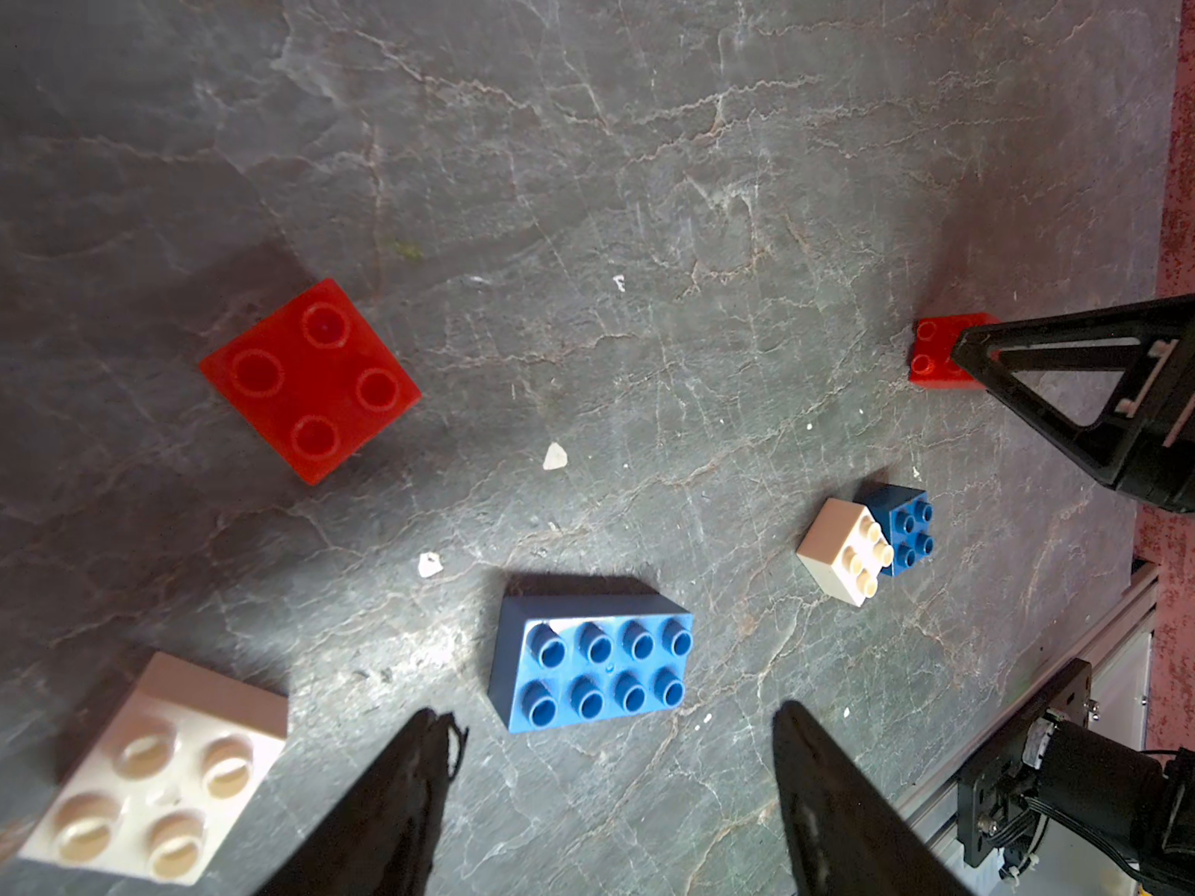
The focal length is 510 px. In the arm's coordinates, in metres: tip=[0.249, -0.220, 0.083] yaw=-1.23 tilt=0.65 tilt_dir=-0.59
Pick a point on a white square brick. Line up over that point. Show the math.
White square brick: at (153, 797)
Where the gripper would land: (487, 599)
Offset right in the picture ≈ -0.077 m
Offset up in the picture ≈ -0.016 m
Picture right, in the arm's axes = (cos(yaw), sin(yaw)) = (cos(-1.23), sin(-1.23)) = (0.334, -0.942)
Picture up, in the arm's axes = (-sin(yaw), cos(yaw)) = (0.942, 0.334)
Move = offset right × picture right + offset up × picture up = -0.077 × (0.334, -0.942) + (-0.016) × (0.942, 0.334) = (-0.041, 0.067) m
Goal = tip + move = (0.249, -0.220) + (-0.041, 0.067) = (0.208, -0.153) m
Length of the move = √((-0.041)² + 0.067²) = 0.079 m
Lined up before moving (within 0.02 m)? 0.079 ≥ 0.02, so no
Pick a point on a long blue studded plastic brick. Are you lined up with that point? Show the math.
Long blue studded plastic brick: at (591, 658)
Where the gripper would land: (487, 599)
Offset right in the picture ≈ 0.024 m
Offset up in the picture ≈ -0.015 m
Picture right, in the arm's axes = (cos(yaw), sin(yaw)) = (cos(-1.23), sin(-1.23)) = (0.334, -0.942)
Picture up, in the arm's axes = (-sin(yaw), cos(yaw)) = (0.942, 0.334)
Move = offset right × picture right + offset up × picture up = 0.024 × (0.334, -0.942) + (-0.015) × (0.942, 0.334) = (-0.006, -0.028) m
Goal = tip + move = (0.249, -0.220) + (-0.006, -0.028) = (0.243, -0.248) m
Length of the move = √((-0.006)² + (-0.028)²) = 0.029 m
Lined up (within 0.02 m)? 0.029 ≥ 0.02, so no
